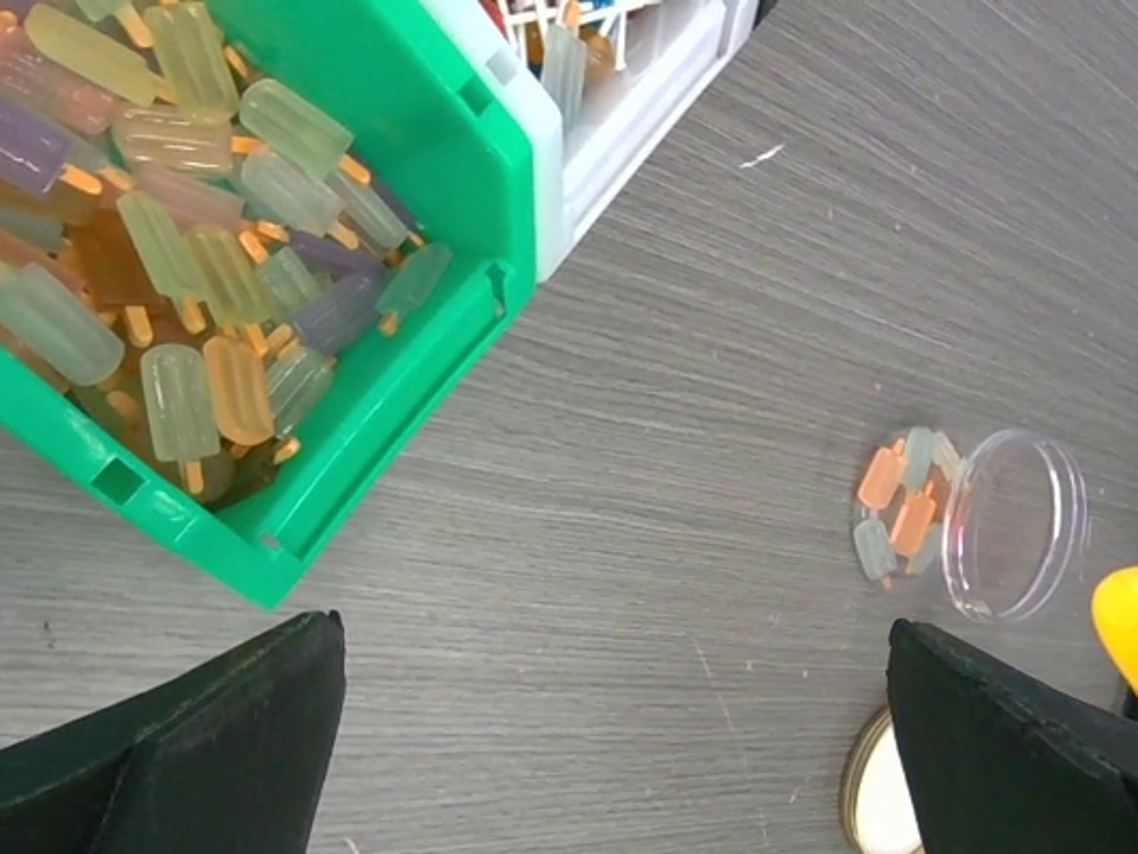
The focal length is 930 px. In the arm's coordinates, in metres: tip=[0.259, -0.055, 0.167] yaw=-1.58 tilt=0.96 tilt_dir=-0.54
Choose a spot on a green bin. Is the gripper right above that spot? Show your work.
Green bin: at (366, 58)
Spot straight below the gripper: (314, 543)
Offset right in the picture ≈ -0.006 m (as if seen from straight overhead; perspective puts the point's pixel right of the landing spot)
Offset up in the picture ≈ 0.117 m
Picture right, in the arm's axes = (cos(yaw), sin(yaw)) = (cos(-1.58), sin(-1.58)) = (-0.009, -1.000)
Picture up, in the arm's axes = (-sin(yaw), cos(yaw)) = (1.000, -0.009)
Move = offset right × picture right + offset up × picture up = -0.006 × (-0.009, -1.000) + 0.117 × (1.000, -0.009) = (0.117, 0.005) m
Goal = tip + move = (0.259, -0.055) + (0.117, 0.005) = (0.376, -0.050) m
Length of the move = √(0.117² + 0.005²) = 0.117 m
Lined up (within 0.02 m)? 0.117 ≥ 0.02, so no
